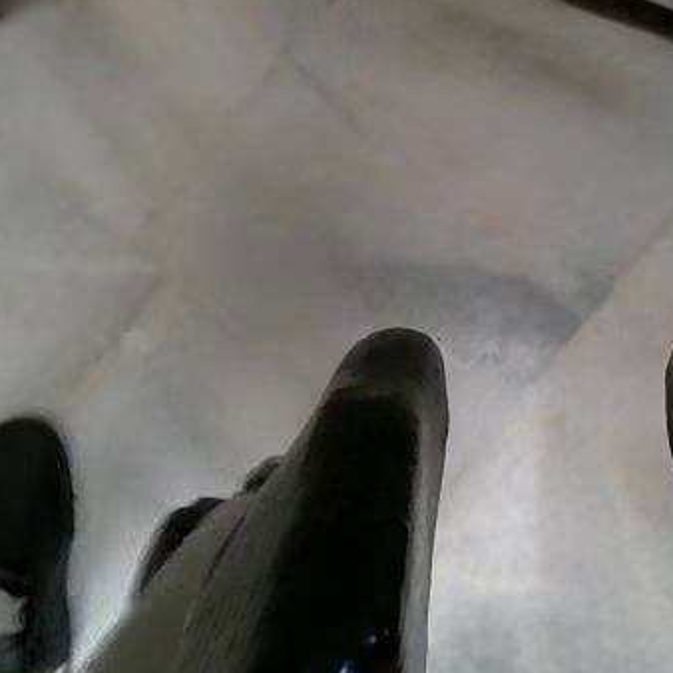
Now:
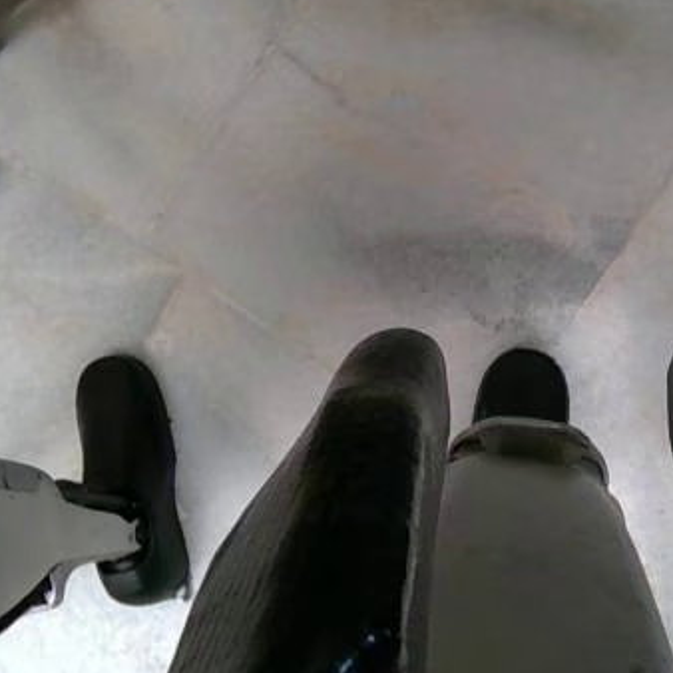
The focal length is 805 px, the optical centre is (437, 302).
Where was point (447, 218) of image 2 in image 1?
[440, 250]
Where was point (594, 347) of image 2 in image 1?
[568, 389]
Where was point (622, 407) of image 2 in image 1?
[588, 450]
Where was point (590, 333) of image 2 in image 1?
[566, 376]
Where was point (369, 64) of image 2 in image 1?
[381, 92]
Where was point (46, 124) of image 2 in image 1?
[39, 104]
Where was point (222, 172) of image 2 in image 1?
[219, 177]
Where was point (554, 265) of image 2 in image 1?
[538, 308]
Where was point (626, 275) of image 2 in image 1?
[604, 325]
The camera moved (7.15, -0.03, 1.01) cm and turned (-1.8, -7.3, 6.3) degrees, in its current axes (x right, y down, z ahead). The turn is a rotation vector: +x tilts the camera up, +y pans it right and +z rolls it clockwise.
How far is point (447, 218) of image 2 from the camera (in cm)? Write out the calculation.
Same point in image 1: (440, 250)
Lens distortion: small
Without the rotation = (440, 250) rotated by (1.8, 7.3, -6.3) degrees = (536, 218)
Disparity in x = 536 − 447 = 89 px
Pixels from centre = 536 − 437 = 99 px
Depth = (focal length × move right − pixels from centre × move ahead) / disparity = (805 × 7.15 − 99 × 1.01) / 89 = (5755.75 − 99.99) / 89 = 5655.76 / 89 = 63.5 cm
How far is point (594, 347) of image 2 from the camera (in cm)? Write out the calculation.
Same point in image 1: (568, 389)
Lens distortion: small
Without the rotation = (568, 389) rotated by (1.8, 7.3, -6.3) degrees = (683, 345)
Disparity in x = 683 − 594 = 89 px
Pixels from centre = 683 − 437 = 246 px
Depth = (focal length × move right − pixels from centre × move ahead) / disparity = (805 × 7.15 − 246 × 1.01) / 89 = (5755.75 − 248.46) / 89 = 5507.29 / 89 = 61.9 cm
